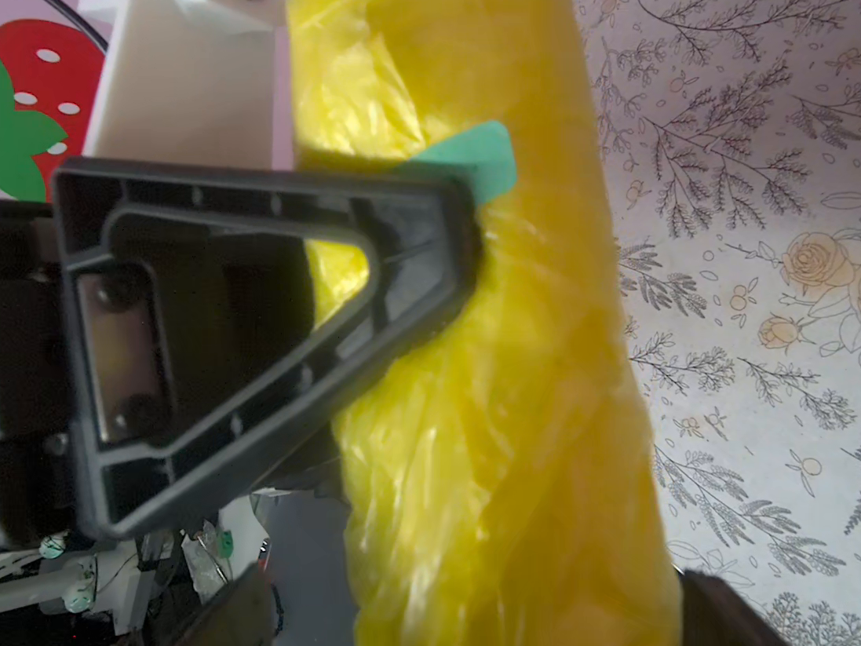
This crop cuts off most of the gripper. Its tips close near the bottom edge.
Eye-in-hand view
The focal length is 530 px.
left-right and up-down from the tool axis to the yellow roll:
0.004 m right and 0.024 m up.
